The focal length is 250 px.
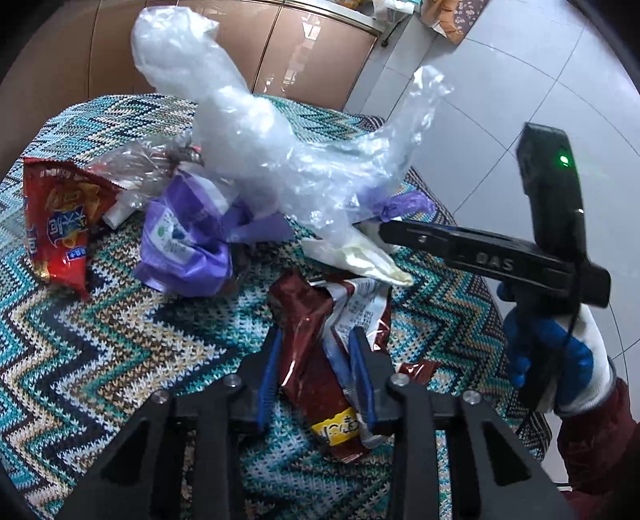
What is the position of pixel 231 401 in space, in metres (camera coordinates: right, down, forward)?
(-0.028, 0.043, 0.068)

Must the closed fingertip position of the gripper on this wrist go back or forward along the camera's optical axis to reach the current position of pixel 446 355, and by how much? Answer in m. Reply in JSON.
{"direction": "forward", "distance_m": 0.033}

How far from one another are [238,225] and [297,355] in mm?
66

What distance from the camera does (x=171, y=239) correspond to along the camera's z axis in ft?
0.273

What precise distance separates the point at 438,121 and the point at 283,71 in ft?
2.254

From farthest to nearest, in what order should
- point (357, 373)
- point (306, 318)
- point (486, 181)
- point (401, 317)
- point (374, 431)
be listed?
point (486, 181) > point (401, 317) > point (306, 318) > point (357, 373) > point (374, 431)

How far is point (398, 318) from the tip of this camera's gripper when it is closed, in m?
0.070

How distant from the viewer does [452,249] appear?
0.116m

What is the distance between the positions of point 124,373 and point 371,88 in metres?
1.150

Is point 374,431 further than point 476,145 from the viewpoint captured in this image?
No

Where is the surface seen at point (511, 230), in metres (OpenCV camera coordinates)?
(0.503, -0.100, 0.482)

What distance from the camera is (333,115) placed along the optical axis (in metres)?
0.352

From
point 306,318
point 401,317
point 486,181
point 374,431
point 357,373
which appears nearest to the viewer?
point 374,431

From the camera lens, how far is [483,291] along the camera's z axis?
228 millimetres

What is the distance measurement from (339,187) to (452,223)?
0.767 ft

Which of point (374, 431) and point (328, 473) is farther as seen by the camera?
point (328, 473)

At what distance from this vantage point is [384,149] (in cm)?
11.8

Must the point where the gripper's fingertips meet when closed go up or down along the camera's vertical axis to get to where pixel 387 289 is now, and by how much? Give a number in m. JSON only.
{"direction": "up", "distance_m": 0.021}

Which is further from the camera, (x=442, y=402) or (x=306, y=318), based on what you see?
(x=306, y=318)

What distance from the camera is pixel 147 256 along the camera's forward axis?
0.273 feet

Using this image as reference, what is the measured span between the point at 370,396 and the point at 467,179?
76.0 cm

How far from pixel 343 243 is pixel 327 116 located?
1.041 feet

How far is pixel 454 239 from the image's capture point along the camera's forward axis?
0.115 m

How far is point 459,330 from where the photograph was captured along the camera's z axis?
184 millimetres

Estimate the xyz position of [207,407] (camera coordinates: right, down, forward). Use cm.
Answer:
(-3.4, 4.3, 6.1)

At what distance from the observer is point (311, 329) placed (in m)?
0.108

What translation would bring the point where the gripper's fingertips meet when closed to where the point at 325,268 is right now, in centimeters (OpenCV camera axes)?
(0.6, -3.5, 3.9)
